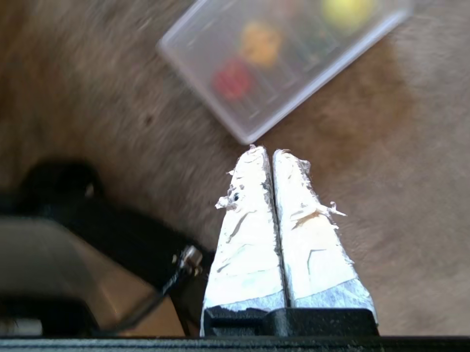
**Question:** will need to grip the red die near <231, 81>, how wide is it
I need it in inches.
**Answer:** I'd estimate 2.0 inches.

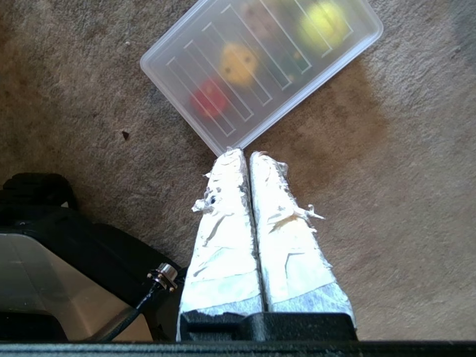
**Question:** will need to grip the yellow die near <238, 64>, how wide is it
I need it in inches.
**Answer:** I'd estimate 2.0 inches.

